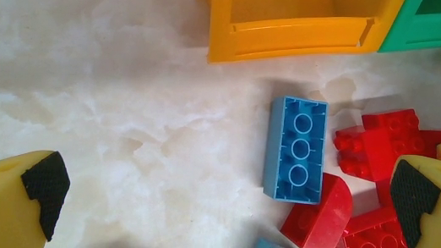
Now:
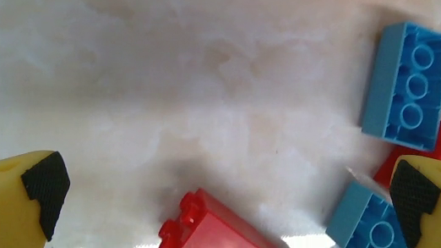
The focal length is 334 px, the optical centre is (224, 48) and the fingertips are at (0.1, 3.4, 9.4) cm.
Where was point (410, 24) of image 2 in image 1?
[288, 98]
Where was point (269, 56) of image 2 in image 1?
[178, 137]
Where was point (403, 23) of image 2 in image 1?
[283, 97]
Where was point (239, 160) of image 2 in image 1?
[158, 233]
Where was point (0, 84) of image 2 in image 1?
out of view
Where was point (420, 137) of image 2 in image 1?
[308, 192]
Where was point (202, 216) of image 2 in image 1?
out of view
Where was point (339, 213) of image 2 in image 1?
out of view
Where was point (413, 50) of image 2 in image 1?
[295, 118]
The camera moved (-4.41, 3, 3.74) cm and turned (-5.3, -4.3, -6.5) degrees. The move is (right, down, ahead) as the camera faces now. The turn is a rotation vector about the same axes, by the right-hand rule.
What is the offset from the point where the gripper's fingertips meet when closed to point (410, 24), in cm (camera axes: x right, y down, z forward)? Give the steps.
Match in image 1: (288, 98)
Lens distortion: small
With the camera's turn undone = (288, 98) rotated by (5.3, 4.3, 6.5) degrees = (309, 76)
Parallax in x = 309 - 410 = -101 px
Pixels from centre = 309 - 224 = 85 px
Depth = (focal length × move right - pixels from centre × move ahead) / parallax = (334 × (-4.41) - 85 × 3.74) / (-101) = (-1472.94 - 317.9) / (-101) = -1790.84 / (-101) = 17.7 cm
Right of the camera = (x - centre x) × depth / focal length = (410 - 224) × 17.7 / 334 = 9.9 cm
Down from the camera = (y - centre y) × depth / focal length = (24 - 48) × 17.7 / 334 = -1.3 cm
Offset = (right, down, depth) - fingertips = (9.9, -1.3, 17.7) - (0.1, 3.4, 9.4) = (9.8, -4.7, 8.3) cm
Would the fingertips close on that exact spot? no
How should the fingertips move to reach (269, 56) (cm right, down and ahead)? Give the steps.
Match in image 1: (178, 137)
Lens distortion: small
With the camera's turn undone = (178, 137) rotated by (5.3, 4.3, 6.5) degrees = (196, 100)
Parallax in x = 196 - 269 = -73 px
Pixels from centre = 196 - 224 = -28 px
Depth = (focal length × move right - pixels from centre × move ahead) / parallax = (334 × (-4.41) - (-28) × 3.74) / (-73) = (-1472.94 - (-104.72)) / (-73) = -1368.22 / (-73) = 18.7 cm
Right of the camera = (x - centre x) × depth / focal length = (269 - 224) × 18.7 / 334 = 2.5 cm
Down from the camera = (y - centre y) × depth / focal length = (56 - 48) × 18.7 / 334 = 0.4 cm
Offset = (right, down, depth) - fingertips = (2.5, 0.4, 18.7) - (0.1, 3.4, 9.4) = (2.4, -3.0, 9.3) cm
Would the fingertips close on that exact spot? no
